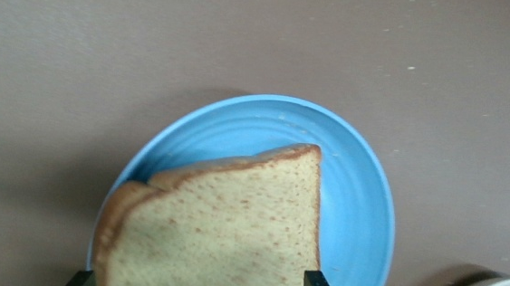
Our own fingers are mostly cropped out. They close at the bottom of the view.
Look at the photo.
1. Tell me how to nudge the arm so it's aiming right at the blue plate at pixel (247, 125). [centimetres] Just the number. Count right and up as positive.
[2, 7]
2. How far forward until the jaws are level with the bread slice at pixel (205, 250) in centimetres? Just the number.
2
3. Does the TCP fall short of the blue plate at pixel (247, 125) after 3 cm along its heading? (yes/no)
yes
